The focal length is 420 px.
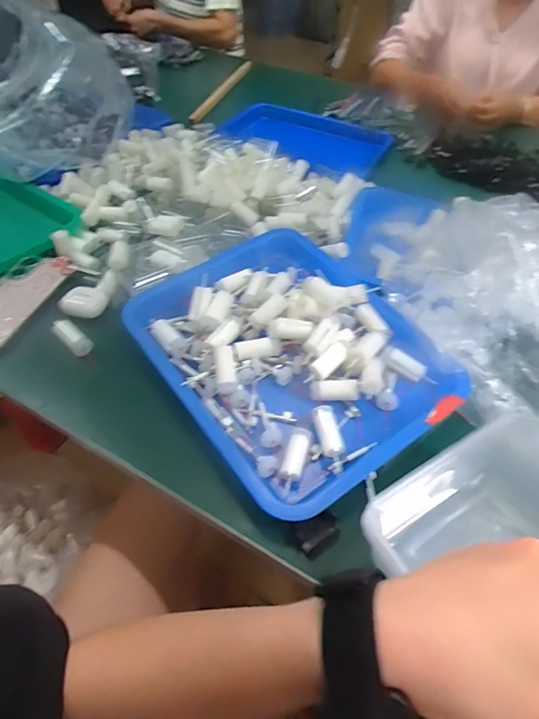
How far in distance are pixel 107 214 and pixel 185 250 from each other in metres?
0.15

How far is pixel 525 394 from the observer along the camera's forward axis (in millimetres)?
483

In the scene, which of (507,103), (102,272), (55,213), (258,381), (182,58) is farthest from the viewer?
(182,58)

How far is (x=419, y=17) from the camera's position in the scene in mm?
1115

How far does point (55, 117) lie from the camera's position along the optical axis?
672 millimetres

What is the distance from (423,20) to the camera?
1.12 meters

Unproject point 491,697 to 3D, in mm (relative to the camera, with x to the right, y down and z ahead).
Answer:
(72, 109, 135)

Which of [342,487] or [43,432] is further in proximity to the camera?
[43,432]

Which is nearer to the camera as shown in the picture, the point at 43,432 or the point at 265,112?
the point at 265,112

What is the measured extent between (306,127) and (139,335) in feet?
2.30

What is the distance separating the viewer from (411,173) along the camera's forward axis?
0.86 meters

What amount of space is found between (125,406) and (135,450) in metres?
0.07

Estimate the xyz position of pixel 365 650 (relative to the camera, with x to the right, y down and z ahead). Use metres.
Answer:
(0.034, 0.103, 0.148)

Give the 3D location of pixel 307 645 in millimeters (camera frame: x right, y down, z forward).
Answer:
(14, 109, 160)

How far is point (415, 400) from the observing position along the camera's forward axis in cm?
44.2

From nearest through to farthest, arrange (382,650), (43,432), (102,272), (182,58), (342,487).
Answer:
(382,650) → (342,487) → (102,272) → (43,432) → (182,58)

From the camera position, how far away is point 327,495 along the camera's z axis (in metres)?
0.36

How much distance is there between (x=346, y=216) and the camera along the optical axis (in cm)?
62.8

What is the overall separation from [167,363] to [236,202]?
28.9cm

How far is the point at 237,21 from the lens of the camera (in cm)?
136.6

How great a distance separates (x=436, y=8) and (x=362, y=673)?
144.6 centimetres

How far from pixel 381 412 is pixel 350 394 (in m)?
0.04

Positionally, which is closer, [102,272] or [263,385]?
[263,385]
